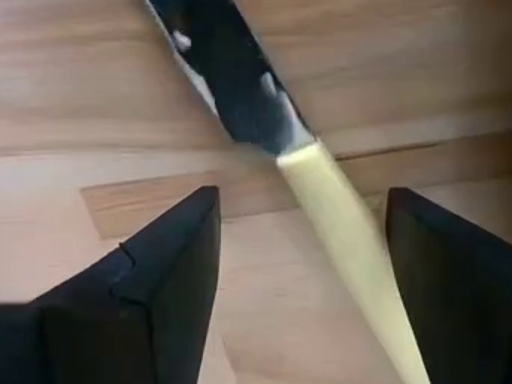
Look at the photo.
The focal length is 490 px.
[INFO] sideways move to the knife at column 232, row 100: Left: 1.7 centimetres.
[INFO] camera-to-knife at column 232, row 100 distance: 9.6 centimetres.
